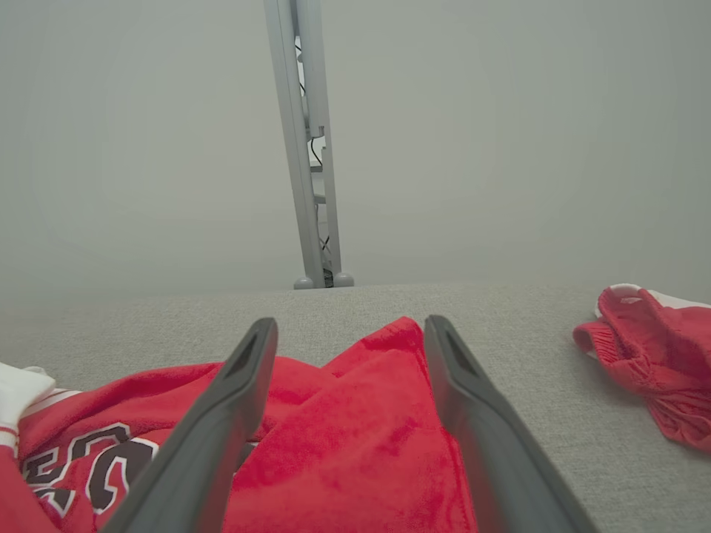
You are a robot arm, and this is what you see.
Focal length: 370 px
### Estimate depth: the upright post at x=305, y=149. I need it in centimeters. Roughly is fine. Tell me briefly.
Along the camera's viewing axis, the upright post at x=305, y=149 is 59 centimeters out.

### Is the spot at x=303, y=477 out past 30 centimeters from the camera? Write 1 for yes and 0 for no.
0

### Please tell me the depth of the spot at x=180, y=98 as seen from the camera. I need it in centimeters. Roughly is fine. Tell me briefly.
The depth of the spot at x=180, y=98 is 54 centimeters.

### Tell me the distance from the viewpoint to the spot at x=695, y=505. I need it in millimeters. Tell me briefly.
The distance from the camera to the spot at x=695, y=505 is 157 millimeters.

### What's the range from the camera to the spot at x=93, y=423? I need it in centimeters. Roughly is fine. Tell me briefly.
The spot at x=93, y=423 appears at a camera distance of 19 centimeters.

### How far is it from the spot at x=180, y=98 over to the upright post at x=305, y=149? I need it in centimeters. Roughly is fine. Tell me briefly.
The distance from the spot at x=180, y=98 to the upright post at x=305, y=149 is 20 centimeters.

